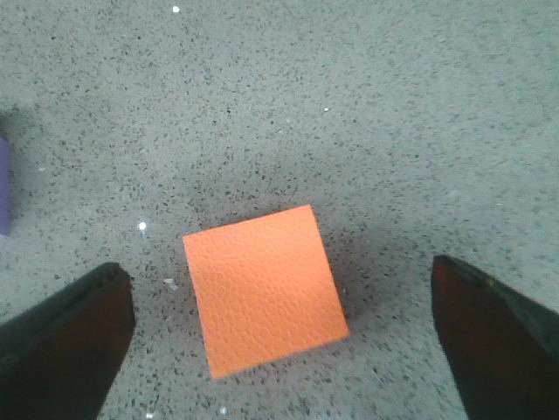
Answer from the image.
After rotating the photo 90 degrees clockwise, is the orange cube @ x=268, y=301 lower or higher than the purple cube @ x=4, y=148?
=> Lower
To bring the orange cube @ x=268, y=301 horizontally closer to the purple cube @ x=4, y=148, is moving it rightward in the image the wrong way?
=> Yes
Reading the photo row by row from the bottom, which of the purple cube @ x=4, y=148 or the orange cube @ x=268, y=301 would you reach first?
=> The orange cube
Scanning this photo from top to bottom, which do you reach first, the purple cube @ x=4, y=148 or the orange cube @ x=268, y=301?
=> The purple cube
